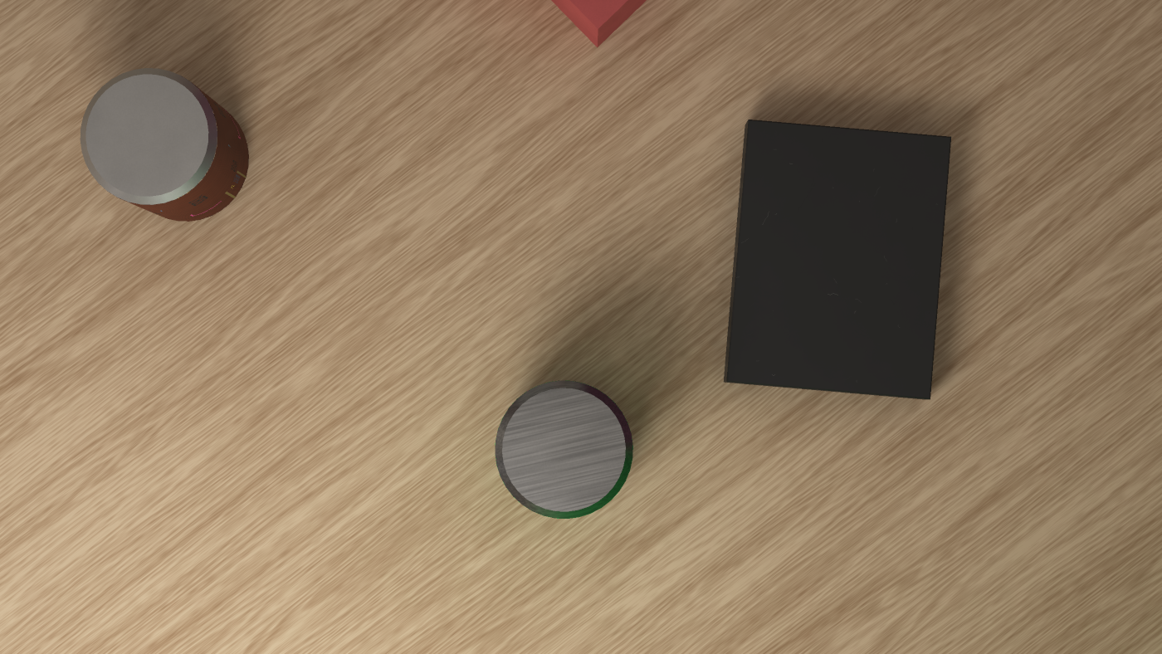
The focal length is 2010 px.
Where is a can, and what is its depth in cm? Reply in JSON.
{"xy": [563, 449], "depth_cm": 107.1}
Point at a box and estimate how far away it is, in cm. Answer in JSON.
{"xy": [837, 259], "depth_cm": 115.8}
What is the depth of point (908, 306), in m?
1.157
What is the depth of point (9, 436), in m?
1.181
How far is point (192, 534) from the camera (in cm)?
117.9
